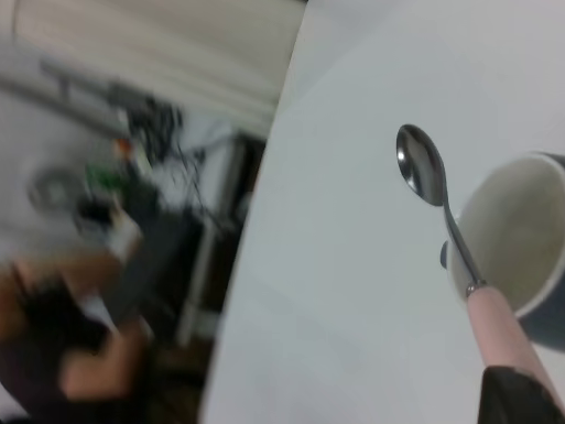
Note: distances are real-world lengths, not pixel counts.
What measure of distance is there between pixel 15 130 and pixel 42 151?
0.13 m

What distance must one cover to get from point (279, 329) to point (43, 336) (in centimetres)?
139.6

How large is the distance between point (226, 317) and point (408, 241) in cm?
41.2

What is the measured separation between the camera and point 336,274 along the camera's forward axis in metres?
0.63

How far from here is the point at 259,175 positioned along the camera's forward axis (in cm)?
88.8

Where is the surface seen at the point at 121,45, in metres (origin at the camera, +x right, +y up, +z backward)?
(-0.192, 0.199, -0.815)

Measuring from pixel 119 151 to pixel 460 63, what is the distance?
2.17 m

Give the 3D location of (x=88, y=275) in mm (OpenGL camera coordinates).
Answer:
(-616, -204, -2141)

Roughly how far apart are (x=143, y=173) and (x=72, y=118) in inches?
15.50

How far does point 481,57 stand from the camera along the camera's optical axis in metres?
0.50

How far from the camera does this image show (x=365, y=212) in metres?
0.61

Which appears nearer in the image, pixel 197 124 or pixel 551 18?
pixel 551 18

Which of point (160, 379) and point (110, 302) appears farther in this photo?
point (160, 379)

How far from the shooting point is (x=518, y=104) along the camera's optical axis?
0.45 meters

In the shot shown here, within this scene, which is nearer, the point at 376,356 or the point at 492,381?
the point at 492,381

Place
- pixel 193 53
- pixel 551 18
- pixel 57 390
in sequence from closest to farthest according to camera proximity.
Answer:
pixel 551 18 < pixel 193 53 < pixel 57 390

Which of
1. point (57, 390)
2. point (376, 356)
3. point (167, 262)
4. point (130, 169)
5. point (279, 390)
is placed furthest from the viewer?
point (130, 169)

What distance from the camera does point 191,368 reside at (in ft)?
6.25

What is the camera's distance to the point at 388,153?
23.27 inches

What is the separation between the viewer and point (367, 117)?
645 millimetres

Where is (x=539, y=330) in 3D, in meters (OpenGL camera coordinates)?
(0.110, -0.051, -0.286)

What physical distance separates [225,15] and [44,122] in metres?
2.22

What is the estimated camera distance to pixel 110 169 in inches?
105.73
